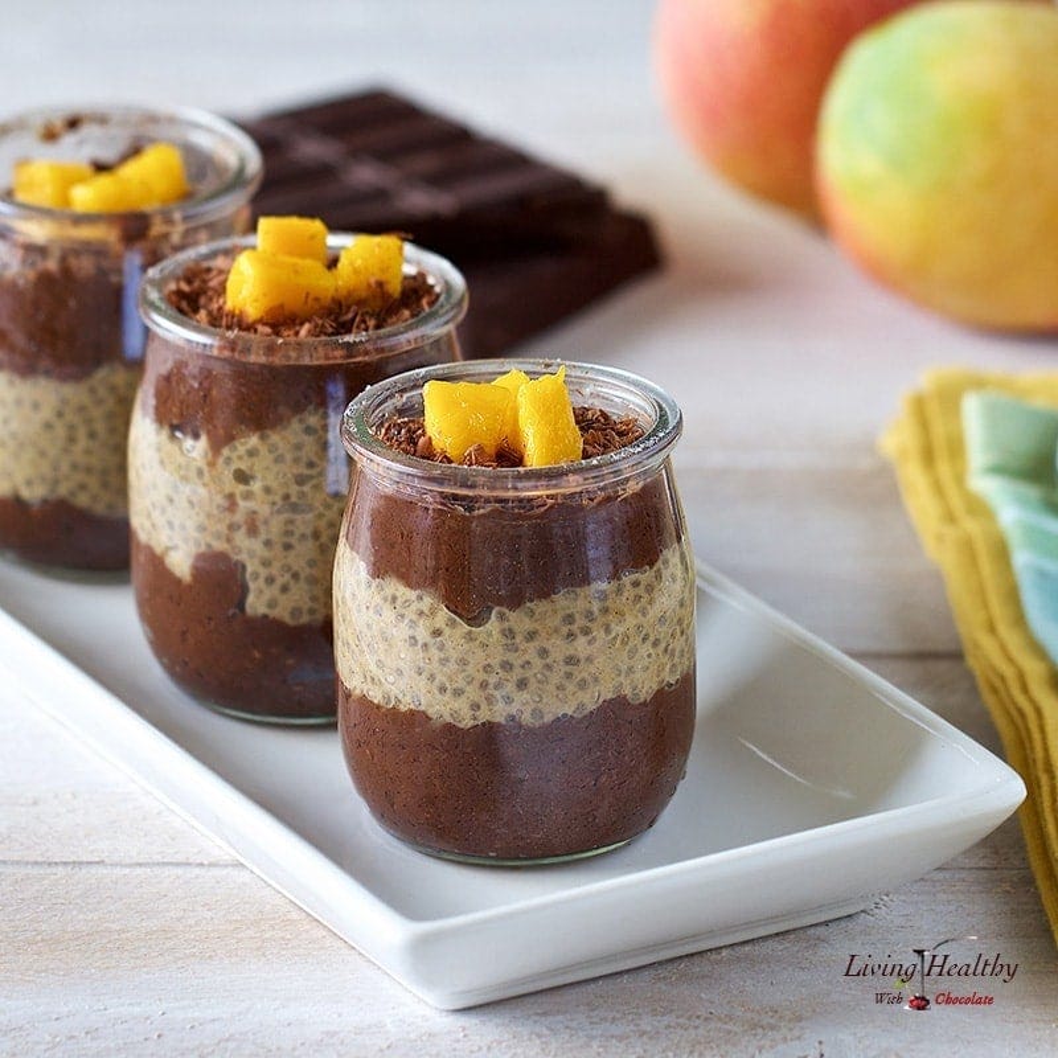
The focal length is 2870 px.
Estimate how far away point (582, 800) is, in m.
0.50
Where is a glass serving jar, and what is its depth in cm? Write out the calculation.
Pixel: (516, 634)
Opposite edges: (512, 360), (516, 860)
Size in pixels = √((516 − 512)² + (860 − 360)²) = 500 px
Real size ≈ 8.6 cm
Depth = focal length × real size ÷ size in pixels = 2870 × 8.6 ÷ 500 = 49.4 cm
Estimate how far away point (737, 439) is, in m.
0.72
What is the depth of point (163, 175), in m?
0.60
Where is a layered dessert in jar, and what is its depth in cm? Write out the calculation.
Pixel: (263, 447)
Opposite edges: (204, 701), (315, 221)
Size in pixels = √((315 − 204)² + (701 − 221)²) = 493 px
Real size ≈ 9.3 cm
Depth = focal length × real size ÷ size in pixels = 2870 × 9.3 ÷ 493 = 54.1 cm
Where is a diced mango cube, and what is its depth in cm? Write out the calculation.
Pixel: (278, 287)
Opposite edges: (225, 286), (333, 290)
Size in pixels = √((333 − 225)² + (290 − 286)²) = 108 px
Real size ≈ 2.0 cm
Depth = focal length × real size ÷ size in pixels = 2870 × 2.0 ÷ 108 = 53.1 cm
